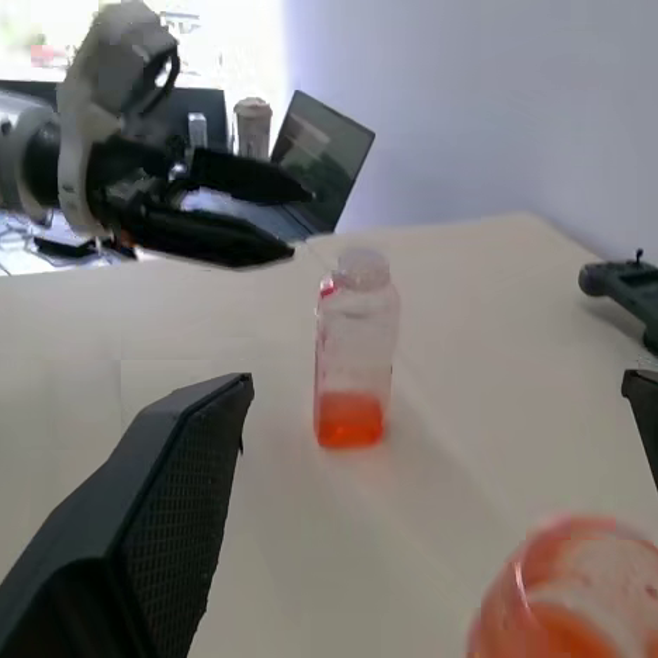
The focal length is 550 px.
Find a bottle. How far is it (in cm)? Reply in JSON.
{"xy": [357, 312], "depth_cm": 35.6}
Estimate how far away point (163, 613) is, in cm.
6.5
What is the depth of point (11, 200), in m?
0.316
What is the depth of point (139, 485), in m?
0.063
